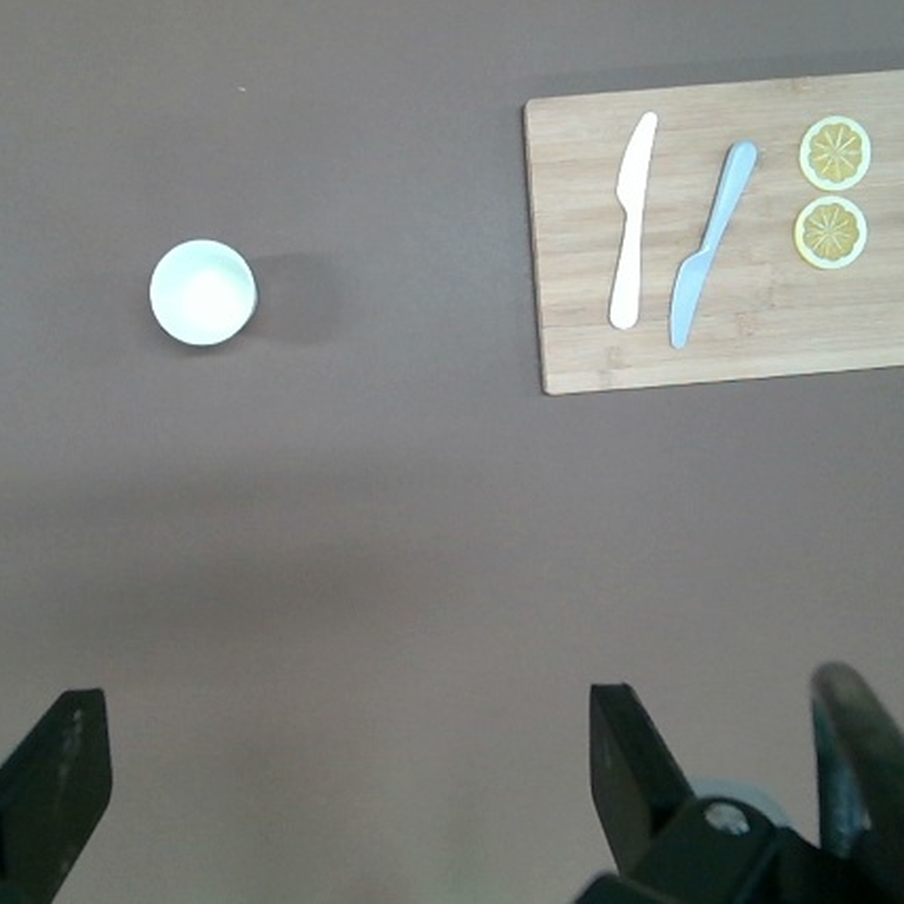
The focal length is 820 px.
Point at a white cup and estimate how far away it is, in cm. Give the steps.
Position in the image: (201, 292)
Endpoints: (178, 245), (225, 338)
Apparent size = sqrt((225 - 178)^2 + (338 - 245)^2) = 104 px
Real size: about 7.6 cm
Depth = focal length * real size / apparent size = 820 * 7.6 / 104 = 59.9 cm
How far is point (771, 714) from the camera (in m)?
0.703
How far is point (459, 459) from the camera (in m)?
0.687
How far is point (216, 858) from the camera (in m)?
0.714
